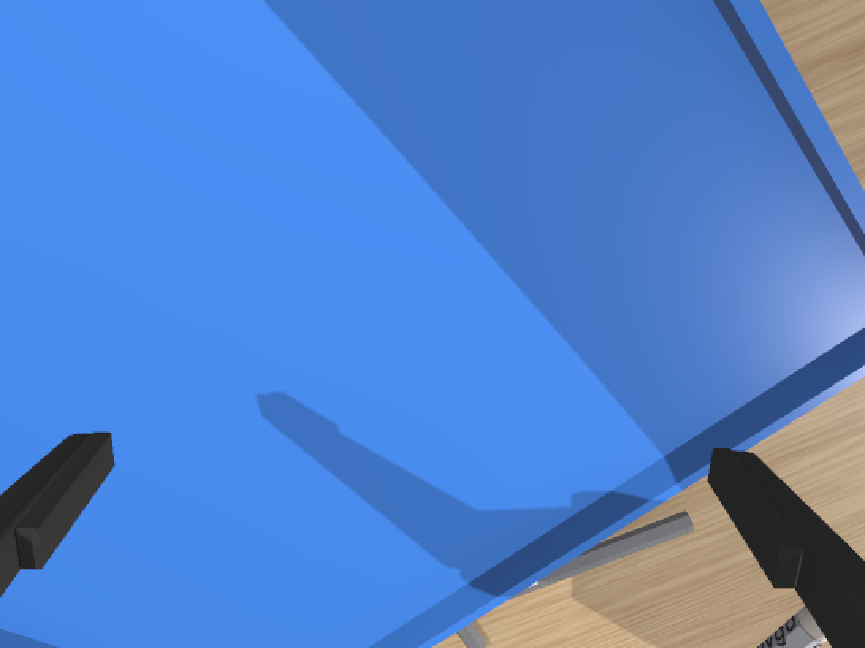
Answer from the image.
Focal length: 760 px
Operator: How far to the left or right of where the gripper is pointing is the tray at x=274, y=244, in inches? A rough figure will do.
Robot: left by 1 inch
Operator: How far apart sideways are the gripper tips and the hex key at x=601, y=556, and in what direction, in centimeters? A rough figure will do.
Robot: right by 5 centimeters
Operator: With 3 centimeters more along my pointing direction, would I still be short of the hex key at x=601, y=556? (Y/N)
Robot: Y
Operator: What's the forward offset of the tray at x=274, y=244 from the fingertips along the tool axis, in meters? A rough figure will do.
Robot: 0.03 meters
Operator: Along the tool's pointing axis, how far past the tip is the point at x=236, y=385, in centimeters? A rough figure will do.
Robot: 4 centimeters
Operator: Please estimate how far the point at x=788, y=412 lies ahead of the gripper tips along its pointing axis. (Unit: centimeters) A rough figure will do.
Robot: 6 centimeters
